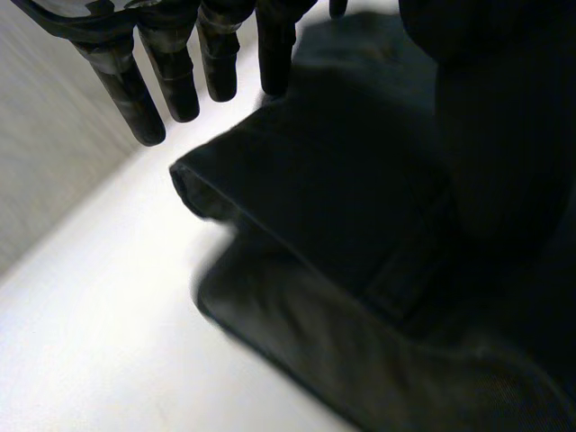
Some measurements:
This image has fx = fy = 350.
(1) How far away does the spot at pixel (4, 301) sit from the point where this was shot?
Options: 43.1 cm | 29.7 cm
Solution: 43.1 cm
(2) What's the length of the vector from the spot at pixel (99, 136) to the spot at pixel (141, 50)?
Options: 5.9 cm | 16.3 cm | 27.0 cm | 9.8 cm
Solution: 16.3 cm
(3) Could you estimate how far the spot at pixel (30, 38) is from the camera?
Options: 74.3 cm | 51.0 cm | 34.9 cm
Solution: 51.0 cm
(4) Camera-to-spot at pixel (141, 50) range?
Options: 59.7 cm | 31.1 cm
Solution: 59.7 cm
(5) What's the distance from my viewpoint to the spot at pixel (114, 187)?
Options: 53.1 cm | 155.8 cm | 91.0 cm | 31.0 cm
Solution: 53.1 cm
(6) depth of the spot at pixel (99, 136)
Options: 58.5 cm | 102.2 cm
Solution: 58.5 cm
